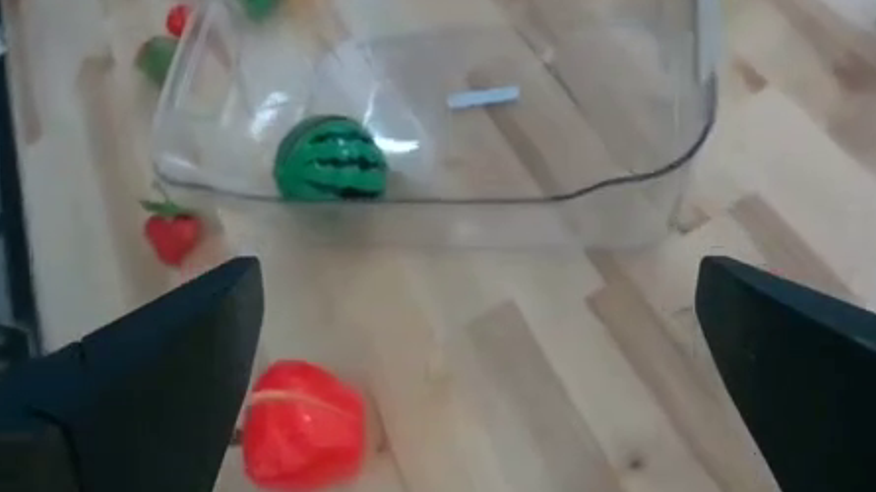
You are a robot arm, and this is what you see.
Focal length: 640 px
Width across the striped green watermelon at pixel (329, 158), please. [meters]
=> 0.057 m.
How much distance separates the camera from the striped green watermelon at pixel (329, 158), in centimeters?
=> 33.3 cm.
